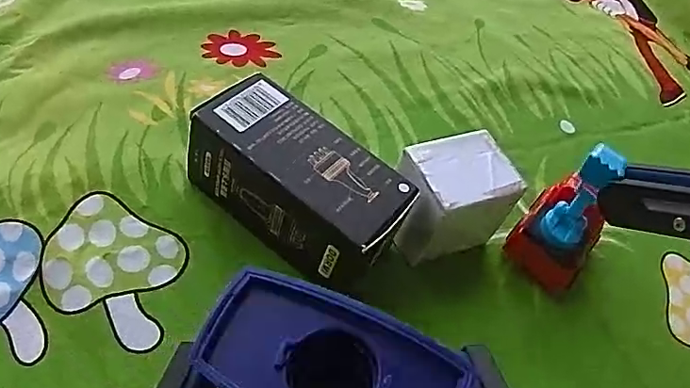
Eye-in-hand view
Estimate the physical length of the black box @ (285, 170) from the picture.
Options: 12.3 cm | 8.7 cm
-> 8.7 cm
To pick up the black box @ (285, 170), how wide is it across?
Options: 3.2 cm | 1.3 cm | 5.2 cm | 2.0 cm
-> 5.2 cm
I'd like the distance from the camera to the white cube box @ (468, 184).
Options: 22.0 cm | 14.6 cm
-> 22.0 cm
